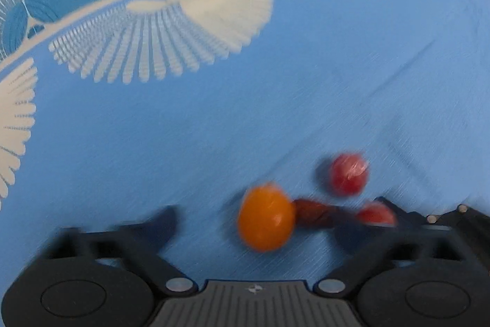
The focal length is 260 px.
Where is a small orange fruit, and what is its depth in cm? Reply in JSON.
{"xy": [267, 214], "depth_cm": 14.4}
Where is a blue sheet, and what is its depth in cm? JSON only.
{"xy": [380, 50], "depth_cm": 25.5}
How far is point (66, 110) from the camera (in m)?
0.18
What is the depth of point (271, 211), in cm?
14.4
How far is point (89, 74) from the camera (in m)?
0.20
